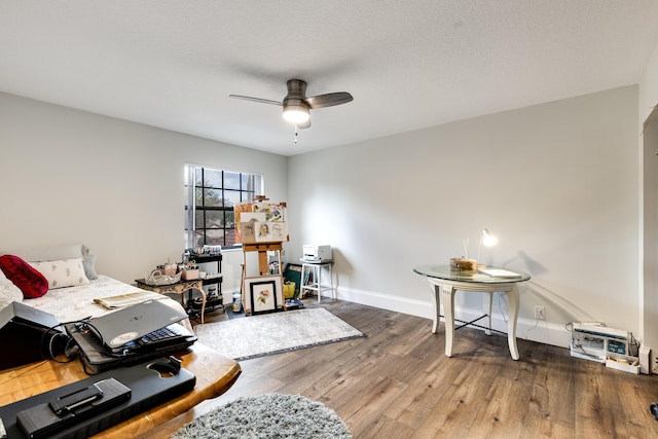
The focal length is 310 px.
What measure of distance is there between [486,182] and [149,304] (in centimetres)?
341

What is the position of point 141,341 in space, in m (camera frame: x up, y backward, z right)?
(-0.40, -1.01, -0.61)

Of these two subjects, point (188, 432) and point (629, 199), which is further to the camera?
point (629, 199)

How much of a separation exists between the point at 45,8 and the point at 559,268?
4.39 metres

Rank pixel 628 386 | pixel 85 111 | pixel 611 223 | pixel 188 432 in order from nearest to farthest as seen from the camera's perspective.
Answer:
pixel 188 432
pixel 628 386
pixel 611 223
pixel 85 111

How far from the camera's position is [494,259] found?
339cm

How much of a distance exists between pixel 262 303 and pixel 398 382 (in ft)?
7.19

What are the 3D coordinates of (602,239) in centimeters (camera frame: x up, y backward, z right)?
(-18, -282, 250)

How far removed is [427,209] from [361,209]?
1007 millimetres

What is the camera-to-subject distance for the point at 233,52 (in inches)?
86.3

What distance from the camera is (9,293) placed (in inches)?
87.5

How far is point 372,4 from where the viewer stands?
1.71 m

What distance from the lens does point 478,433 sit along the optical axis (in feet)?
5.99

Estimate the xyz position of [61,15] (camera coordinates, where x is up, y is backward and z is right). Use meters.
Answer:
(1.19, -1.81, -1.57)

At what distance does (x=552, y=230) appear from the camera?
3061 mm

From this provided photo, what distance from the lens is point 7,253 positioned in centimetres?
289

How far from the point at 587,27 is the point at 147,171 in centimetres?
432

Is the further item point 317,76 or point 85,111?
point 85,111

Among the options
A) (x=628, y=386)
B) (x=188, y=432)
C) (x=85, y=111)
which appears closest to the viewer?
(x=188, y=432)

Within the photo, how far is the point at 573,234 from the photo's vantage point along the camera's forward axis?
2959mm

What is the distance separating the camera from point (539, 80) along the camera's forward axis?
2.60 metres

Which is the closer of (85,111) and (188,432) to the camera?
(188,432)

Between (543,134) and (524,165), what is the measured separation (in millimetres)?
331
